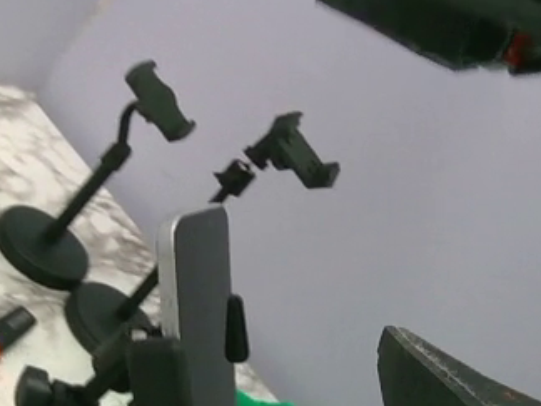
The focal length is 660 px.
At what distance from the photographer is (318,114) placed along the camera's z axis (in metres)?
0.841

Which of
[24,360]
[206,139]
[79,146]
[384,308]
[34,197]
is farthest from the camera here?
[79,146]

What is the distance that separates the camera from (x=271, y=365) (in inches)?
33.46

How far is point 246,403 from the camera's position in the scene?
2.197ft

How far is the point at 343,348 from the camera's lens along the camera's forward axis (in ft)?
2.685

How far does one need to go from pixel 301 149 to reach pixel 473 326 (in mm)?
340

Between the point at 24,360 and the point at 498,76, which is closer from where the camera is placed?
the point at 24,360

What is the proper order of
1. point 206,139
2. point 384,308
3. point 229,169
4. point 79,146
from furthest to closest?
point 79,146
point 206,139
point 384,308
point 229,169

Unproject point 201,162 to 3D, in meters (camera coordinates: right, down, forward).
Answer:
(-0.096, -0.054, 0.899)

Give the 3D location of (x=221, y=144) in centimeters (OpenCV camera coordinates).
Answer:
(-6.7, -7.7, 88.9)

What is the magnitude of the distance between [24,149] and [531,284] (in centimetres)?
63.1

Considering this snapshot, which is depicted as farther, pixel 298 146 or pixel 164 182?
pixel 164 182

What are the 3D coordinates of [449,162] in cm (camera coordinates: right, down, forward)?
(20.5, -4.5, 78.1)

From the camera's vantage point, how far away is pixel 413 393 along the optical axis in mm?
124

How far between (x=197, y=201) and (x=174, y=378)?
0.649 meters

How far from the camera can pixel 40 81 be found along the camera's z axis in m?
0.996

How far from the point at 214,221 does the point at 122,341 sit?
0.069 metres

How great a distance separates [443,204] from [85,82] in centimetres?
54.5

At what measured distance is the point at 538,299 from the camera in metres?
0.741

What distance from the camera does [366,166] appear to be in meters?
0.817

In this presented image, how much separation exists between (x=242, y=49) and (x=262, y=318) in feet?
1.165

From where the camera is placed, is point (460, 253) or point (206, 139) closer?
point (460, 253)

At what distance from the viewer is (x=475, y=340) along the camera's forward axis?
2.502ft
